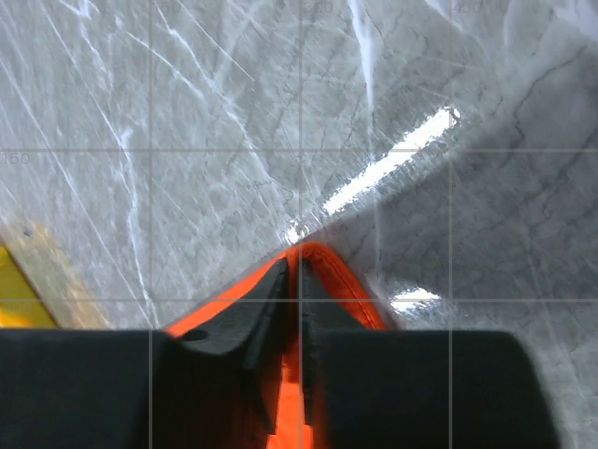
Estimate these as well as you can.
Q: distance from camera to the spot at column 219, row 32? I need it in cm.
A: I'd say 13.9cm.
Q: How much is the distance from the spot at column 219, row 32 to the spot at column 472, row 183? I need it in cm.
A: ~10.7cm
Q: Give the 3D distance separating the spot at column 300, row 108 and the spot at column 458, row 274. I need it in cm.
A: Just about 7.8cm.
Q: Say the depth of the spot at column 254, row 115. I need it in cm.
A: 14.5cm, roughly.
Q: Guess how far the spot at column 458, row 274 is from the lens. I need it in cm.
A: It's 11.8cm away.
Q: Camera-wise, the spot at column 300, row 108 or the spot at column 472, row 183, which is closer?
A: The spot at column 472, row 183 sits closer.
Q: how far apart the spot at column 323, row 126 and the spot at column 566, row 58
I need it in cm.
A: Just about 7.0cm.
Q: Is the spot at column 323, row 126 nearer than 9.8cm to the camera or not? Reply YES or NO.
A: NO
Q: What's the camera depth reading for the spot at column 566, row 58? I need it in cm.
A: I'd say 8.1cm.
